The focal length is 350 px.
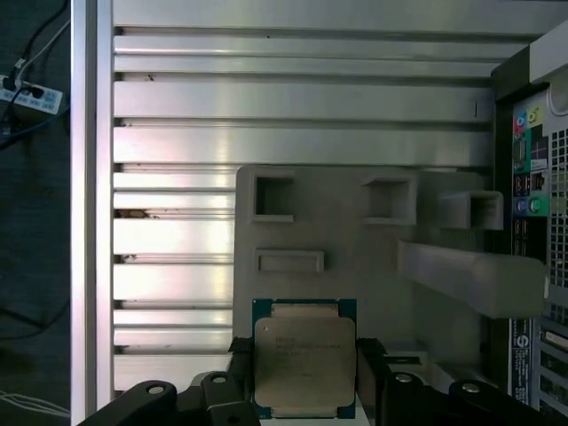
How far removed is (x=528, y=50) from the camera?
0.257 m

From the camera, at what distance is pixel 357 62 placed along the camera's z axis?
1.012 feet

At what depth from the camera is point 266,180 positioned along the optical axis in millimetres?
284

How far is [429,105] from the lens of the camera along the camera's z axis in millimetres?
310

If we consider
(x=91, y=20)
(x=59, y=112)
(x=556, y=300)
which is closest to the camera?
(x=556, y=300)

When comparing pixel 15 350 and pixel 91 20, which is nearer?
pixel 91 20

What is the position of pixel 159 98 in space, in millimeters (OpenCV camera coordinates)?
(-108, -103, 303)

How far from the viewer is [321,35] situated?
30.9cm

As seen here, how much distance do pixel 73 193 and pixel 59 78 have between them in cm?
103.5

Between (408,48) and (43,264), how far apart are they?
120.8 cm

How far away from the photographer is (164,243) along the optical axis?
0.305 m

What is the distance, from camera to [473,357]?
0.307m

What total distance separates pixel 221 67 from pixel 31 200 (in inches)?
42.54

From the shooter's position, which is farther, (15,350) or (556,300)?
(15,350)

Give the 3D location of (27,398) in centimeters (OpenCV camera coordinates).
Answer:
(-81.9, 57.8, 111.1)

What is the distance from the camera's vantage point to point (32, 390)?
1.110m

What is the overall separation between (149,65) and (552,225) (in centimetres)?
34.6
